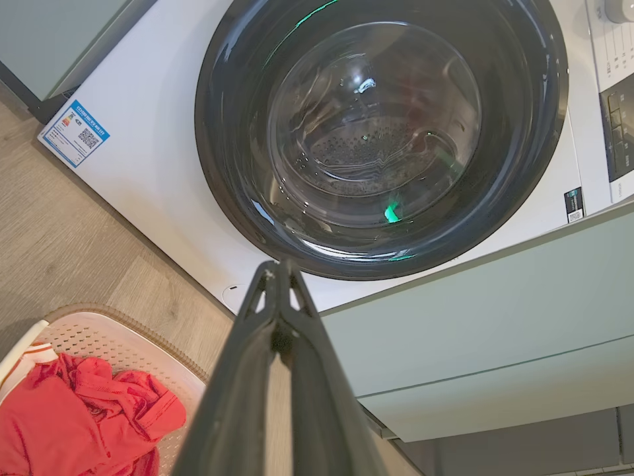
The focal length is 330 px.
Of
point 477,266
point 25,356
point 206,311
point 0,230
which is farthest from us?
point 206,311

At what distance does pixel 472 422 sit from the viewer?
1168 mm

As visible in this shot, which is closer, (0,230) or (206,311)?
(0,230)

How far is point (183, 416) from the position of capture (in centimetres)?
46.9

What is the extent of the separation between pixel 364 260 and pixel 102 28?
521 mm

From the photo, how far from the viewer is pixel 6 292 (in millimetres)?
393

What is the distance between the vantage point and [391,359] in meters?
0.894

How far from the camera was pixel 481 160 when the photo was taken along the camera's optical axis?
0.484 meters

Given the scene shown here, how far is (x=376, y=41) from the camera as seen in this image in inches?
15.83

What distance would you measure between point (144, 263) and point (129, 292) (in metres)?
0.071

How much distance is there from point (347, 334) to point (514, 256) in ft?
1.314

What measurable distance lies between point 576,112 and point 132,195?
2.249ft

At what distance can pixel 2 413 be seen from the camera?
0.990ft

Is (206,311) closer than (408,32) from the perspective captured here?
No

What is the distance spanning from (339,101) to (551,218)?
39.6 centimetres

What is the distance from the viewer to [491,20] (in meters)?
0.362

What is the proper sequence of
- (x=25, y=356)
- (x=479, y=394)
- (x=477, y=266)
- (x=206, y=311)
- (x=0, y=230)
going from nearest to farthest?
(x=25, y=356)
(x=0, y=230)
(x=477, y=266)
(x=206, y=311)
(x=479, y=394)

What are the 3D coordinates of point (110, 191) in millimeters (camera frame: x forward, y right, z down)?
(547, -372, -84)

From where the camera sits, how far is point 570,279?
0.677m

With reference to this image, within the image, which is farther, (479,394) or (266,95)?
(479,394)

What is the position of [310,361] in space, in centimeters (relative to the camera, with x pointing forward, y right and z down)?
(7.4, -0.2, 2.8)

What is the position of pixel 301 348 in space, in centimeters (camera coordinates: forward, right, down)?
(7.7, -0.4, 2.6)

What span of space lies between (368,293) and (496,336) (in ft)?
1.211
